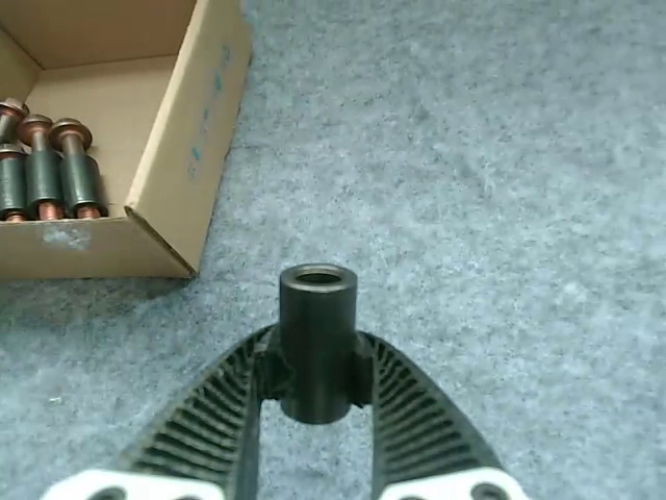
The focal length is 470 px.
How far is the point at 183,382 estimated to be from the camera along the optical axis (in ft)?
0.617

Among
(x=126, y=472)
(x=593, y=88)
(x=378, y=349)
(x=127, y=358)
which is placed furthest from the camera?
(x=593, y=88)

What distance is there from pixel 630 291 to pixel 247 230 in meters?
0.159

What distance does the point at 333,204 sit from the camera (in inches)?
8.50

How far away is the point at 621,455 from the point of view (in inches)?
5.89

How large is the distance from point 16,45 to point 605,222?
339 millimetres

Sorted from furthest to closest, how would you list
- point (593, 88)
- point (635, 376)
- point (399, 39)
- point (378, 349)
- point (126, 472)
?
point (399, 39), point (593, 88), point (635, 376), point (378, 349), point (126, 472)

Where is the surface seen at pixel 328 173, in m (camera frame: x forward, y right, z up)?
(0.225, -0.008, 0.037)

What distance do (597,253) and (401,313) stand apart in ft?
0.260

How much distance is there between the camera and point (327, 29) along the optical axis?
27.5 centimetres

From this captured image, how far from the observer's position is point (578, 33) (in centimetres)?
23.8

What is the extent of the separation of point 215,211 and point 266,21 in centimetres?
13.8

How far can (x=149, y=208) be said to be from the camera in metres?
0.174

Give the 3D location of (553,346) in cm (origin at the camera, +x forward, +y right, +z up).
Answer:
(16.9, 7.5, -3.4)

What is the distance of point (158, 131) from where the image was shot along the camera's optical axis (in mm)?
182

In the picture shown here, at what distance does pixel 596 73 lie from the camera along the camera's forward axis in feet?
0.734

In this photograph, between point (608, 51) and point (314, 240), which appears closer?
point (314, 240)

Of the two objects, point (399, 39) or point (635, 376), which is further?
point (399, 39)

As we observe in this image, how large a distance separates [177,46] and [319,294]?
0.239 metres

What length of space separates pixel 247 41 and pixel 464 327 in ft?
0.658

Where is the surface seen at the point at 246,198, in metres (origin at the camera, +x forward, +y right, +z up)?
(0.227, -0.047, 0.025)

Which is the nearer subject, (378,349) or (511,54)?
(378,349)

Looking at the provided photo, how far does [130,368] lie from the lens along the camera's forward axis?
0.642ft
